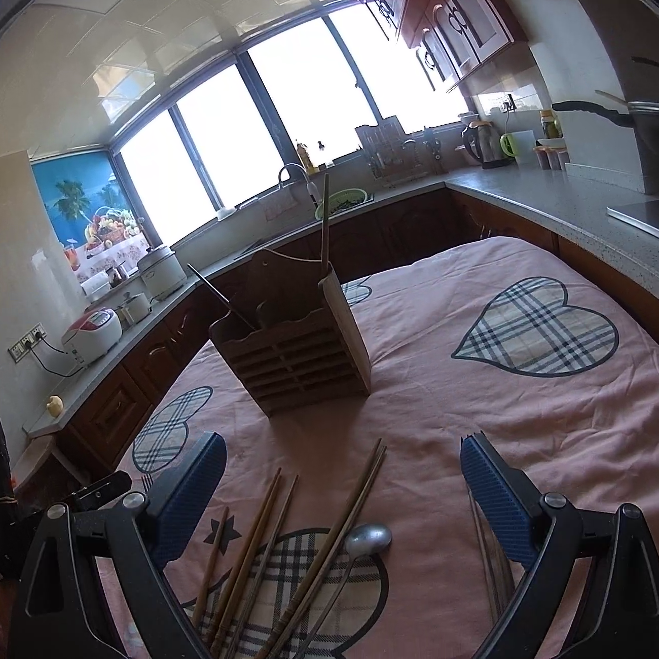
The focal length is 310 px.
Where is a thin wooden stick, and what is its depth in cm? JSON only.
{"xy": [220, 529], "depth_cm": 26.0}
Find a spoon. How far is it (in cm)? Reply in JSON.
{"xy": [366, 539], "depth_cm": 20.2}
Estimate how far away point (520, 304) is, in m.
0.360
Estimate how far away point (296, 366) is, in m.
0.348
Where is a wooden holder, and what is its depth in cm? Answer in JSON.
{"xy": [307, 353], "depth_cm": 33.5}
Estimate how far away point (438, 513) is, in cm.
20.4
